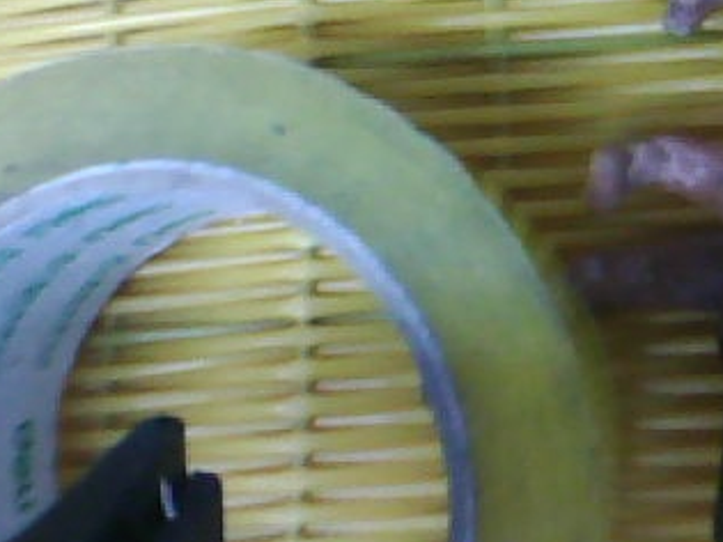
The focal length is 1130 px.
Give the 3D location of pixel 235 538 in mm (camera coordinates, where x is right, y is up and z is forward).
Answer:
(-20, -43, 191)

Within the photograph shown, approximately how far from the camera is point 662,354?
0.584ft

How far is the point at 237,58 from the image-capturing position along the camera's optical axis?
5.48 inches

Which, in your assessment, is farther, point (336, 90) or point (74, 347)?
point (74, 347)

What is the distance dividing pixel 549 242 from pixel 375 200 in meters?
0.06

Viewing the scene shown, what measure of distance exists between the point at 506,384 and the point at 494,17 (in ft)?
0.26

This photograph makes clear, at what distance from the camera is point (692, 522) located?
0.18m

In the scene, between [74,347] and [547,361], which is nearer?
[547,361]

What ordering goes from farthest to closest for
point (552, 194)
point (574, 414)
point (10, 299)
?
point (552, 194) > point (10, 299) > point (574, 414)

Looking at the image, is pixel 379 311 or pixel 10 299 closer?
pixel 10 299

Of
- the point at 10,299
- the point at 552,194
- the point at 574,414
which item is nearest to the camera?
the point at 574,414

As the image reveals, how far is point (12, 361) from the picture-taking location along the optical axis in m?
0.17

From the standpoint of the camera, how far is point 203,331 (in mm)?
194

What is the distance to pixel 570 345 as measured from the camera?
128mm

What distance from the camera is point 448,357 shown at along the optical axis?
0.428 feet

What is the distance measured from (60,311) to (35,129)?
0.04 m

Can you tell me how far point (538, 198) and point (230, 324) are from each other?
0.06 metres

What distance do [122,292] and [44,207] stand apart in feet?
0.17

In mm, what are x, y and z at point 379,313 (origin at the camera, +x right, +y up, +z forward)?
(3, -7, 189)

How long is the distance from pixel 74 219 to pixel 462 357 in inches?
2.26

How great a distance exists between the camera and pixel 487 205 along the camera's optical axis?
131 mm

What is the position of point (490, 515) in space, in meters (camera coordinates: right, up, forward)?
(0.014, -0.027, 0.128)

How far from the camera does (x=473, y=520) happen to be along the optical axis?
129 millimetres
